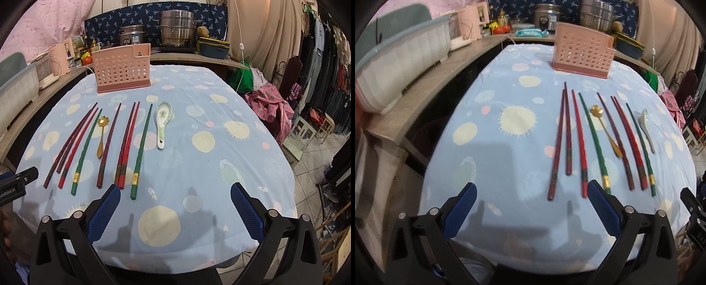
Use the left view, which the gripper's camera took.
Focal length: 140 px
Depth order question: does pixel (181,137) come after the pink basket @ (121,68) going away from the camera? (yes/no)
no

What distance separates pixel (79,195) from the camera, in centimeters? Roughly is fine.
Looks like 16 centimeters.

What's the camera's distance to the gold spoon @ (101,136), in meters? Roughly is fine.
Around 0.25 meters.

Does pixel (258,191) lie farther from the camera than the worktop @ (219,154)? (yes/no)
no

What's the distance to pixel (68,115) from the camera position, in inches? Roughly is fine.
It's about 12 inches away.

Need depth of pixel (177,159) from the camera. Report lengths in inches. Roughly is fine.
It's 9 inches away.

